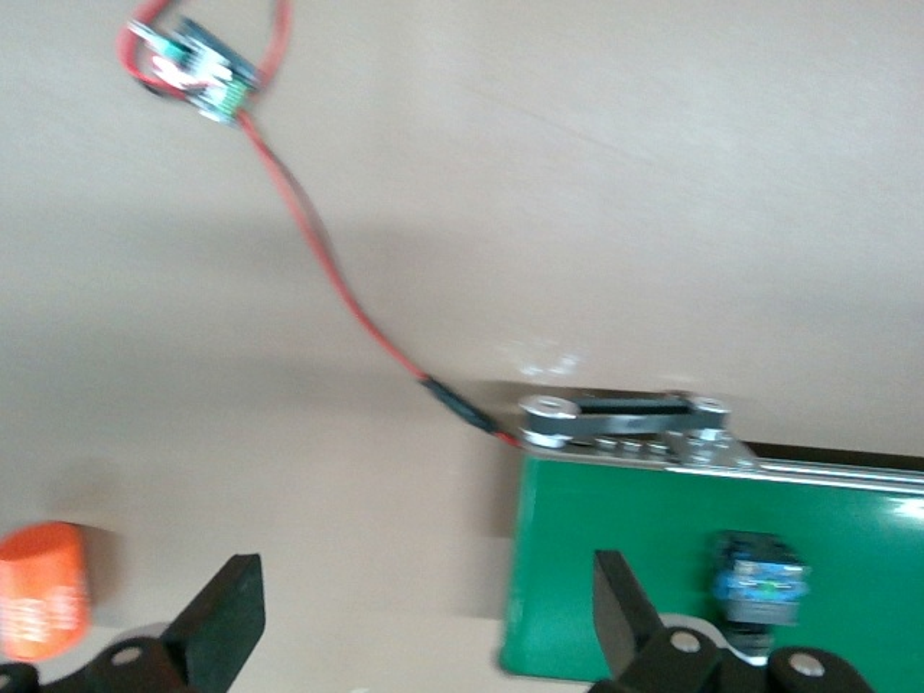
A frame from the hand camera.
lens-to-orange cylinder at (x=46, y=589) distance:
37.6 centimeters.
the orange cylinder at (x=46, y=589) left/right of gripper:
Left.
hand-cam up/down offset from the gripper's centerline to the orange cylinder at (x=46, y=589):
11.7 centimeters down.
